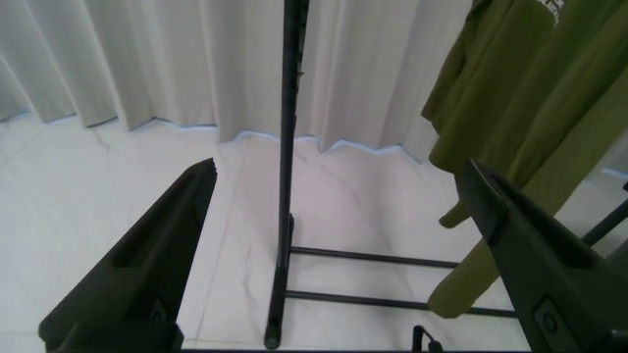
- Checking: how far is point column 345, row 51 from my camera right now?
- 110.7 cm
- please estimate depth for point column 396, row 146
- 140.8 cm
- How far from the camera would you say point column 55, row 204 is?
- 99.8 cm
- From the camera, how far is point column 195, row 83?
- 122.2 cm
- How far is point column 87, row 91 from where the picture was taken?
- 118.9 cm
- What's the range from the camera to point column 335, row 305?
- 86.4 cm
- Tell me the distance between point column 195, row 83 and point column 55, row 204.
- 62.1 cm
